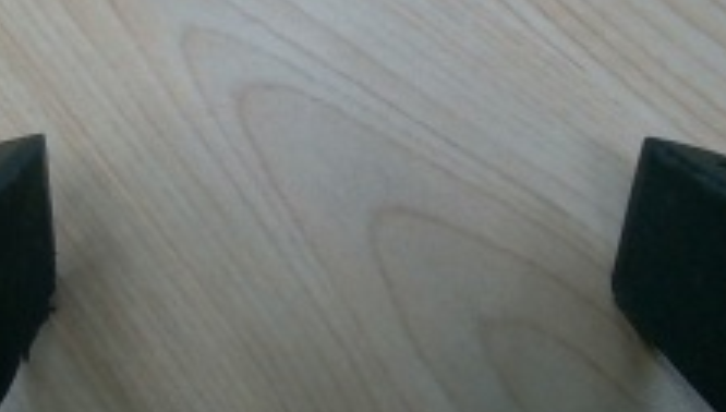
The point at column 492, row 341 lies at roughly 4.2 inches from the camera.
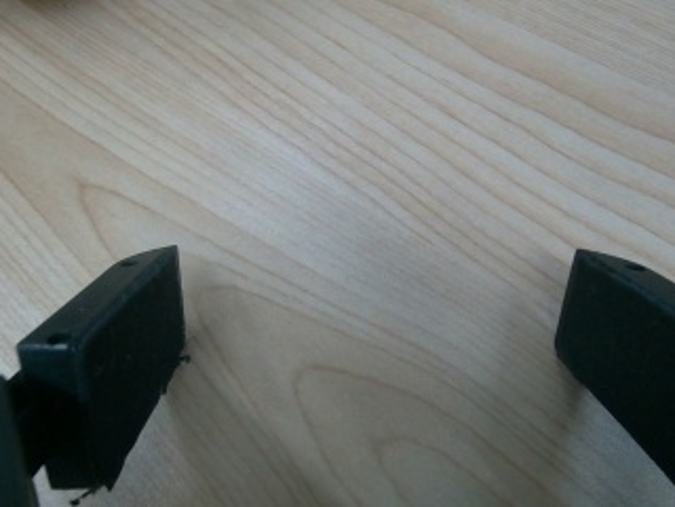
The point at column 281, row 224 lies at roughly 4.6 inches from the camera.
